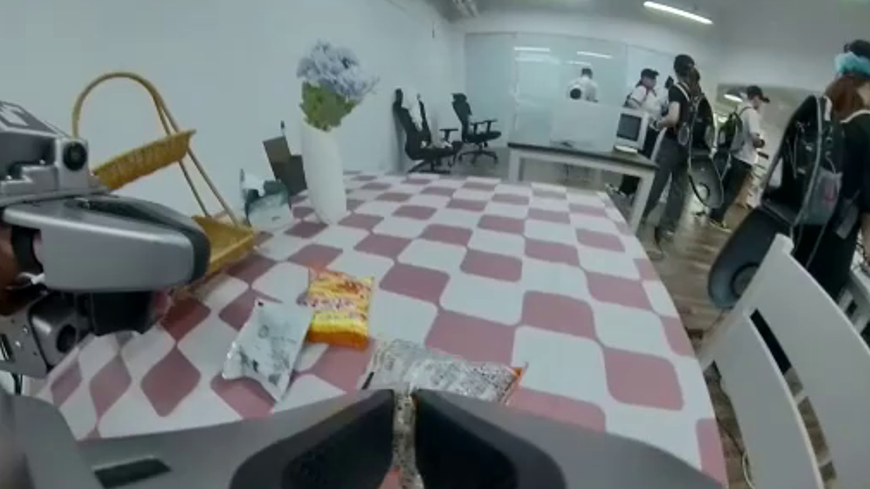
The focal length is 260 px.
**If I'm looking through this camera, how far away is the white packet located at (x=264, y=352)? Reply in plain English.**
From where the picture was taken, the white packet located at (x=264, y=352) is about 22.9 cm away.

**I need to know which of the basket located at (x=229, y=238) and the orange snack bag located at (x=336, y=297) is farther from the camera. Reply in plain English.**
Checking the basket located at (x=229, y=238) against the orange snack bag located at (x=336, y=297), the farther from the camera turns out to be the basket.

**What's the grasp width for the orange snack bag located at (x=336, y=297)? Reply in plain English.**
To grasp the orange snack bag located at (x=336, y=297), the gripper must open about 6.3 cm.

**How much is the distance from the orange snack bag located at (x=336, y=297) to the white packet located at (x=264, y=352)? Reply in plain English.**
The distance from the orange snack bag located at (x=336, y=297) to the white packet located at (x=264, y=352) is 9.5 cm.

